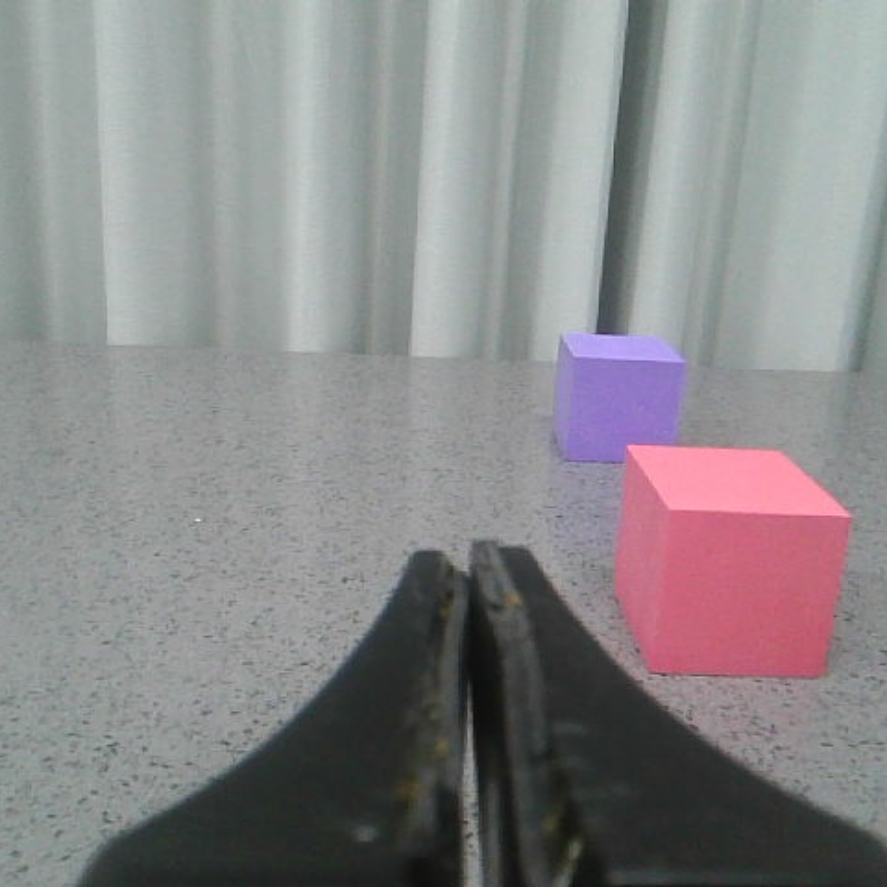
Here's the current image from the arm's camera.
narrower than 100 millimeters, the purple block at (618, 396)?
1. Yes
2. No
1
Compute the depth of the purple block at (618, 396) in camera coordinates.
1. 495 millimeters
2. 285 millimeters
1
what depth is the red-pink block at (729, 560) at
1. 202 millimeters
2. 297 millimeters
2
